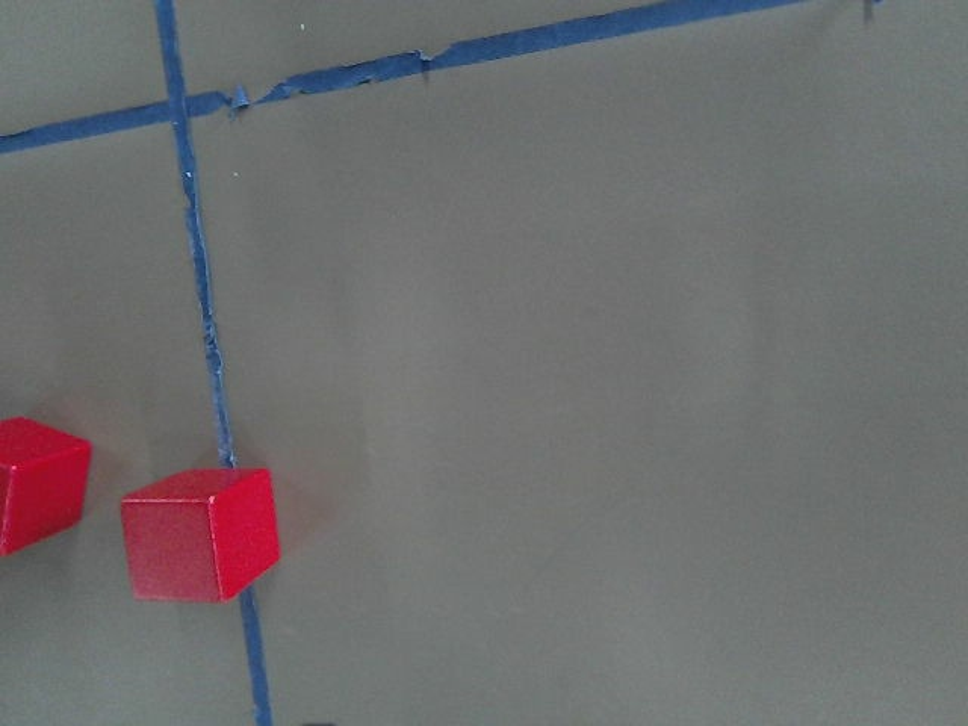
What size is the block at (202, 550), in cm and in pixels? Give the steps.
Actual size ≈ 6.4 cm
Opposite edges: (193, 471), (208, 601)
Size in pixels = sqrt((208 - 193)^2 + (601 - 471)^2) = 131 px
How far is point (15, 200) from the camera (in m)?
0.369
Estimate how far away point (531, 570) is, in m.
0.329
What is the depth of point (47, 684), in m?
0.405
